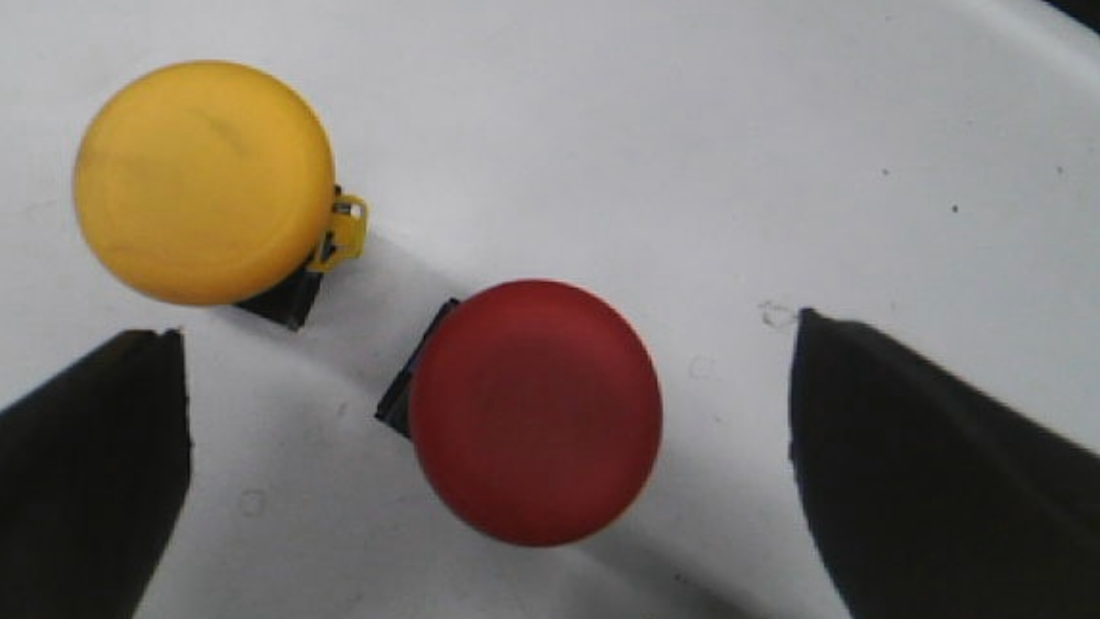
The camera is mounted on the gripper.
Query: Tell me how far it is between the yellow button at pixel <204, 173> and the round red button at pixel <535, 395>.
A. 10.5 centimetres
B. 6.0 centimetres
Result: B.
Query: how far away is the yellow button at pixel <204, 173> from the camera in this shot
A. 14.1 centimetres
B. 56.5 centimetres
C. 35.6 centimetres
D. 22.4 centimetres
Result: A.
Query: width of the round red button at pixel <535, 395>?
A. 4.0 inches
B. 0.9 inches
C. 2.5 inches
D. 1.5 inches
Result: D.
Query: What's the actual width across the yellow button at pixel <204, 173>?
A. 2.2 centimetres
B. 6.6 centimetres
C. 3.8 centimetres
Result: C.
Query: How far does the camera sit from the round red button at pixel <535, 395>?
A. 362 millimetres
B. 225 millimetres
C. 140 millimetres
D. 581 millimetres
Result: C.
